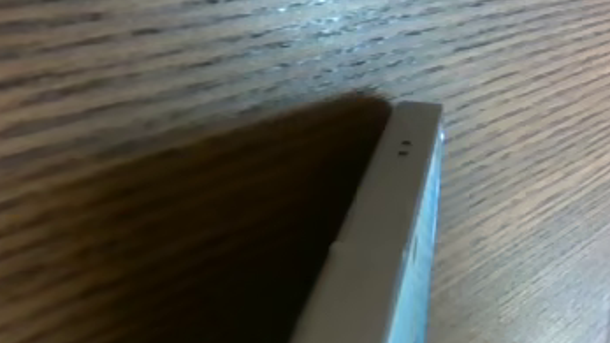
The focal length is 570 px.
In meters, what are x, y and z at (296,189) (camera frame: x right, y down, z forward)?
(-0.001, 0.003, 0.083)

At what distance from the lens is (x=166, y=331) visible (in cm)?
7.8

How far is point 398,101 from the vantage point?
9.1 cm

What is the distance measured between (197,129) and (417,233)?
3.0 cm

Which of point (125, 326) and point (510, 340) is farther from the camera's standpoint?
point (510, 340)

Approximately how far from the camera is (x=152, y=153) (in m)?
0.068

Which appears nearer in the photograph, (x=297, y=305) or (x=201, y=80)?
(x=201, y=80)

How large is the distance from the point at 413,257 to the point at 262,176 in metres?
0.023

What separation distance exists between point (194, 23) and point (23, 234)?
0.029 m

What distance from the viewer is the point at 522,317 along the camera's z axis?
157 millimetres

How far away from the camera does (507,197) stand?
126 millimetres

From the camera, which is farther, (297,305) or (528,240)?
(528,240)

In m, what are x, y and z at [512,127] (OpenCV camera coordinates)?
(0.043, -0.009, 0.116)

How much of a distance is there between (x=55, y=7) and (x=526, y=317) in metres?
0.146

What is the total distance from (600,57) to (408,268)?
9.5cm

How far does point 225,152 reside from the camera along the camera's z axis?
74mm

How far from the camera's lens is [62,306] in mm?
67

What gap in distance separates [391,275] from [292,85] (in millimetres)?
29

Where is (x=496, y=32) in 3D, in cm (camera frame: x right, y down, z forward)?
(3.5, -2.5, 10.1)

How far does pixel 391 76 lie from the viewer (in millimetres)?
88

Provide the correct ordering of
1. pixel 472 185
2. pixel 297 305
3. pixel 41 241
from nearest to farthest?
pixel 41 241, pixel 297 305, pixel 472 185

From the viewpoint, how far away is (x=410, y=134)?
8.4cm

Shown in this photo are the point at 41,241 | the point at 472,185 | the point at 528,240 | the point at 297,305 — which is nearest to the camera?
the point at 41,241
